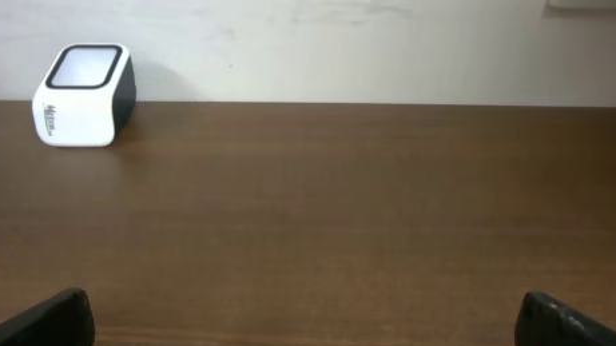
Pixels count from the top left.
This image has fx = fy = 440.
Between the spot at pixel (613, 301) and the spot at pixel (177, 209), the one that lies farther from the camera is the spot at pixel (177, 209).
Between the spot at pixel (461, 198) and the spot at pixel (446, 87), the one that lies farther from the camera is the spot at pixel (446, 87).
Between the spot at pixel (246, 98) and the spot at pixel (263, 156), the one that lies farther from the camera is the spot at pixel (246, 98).
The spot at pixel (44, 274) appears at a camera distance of 33.0 cm.
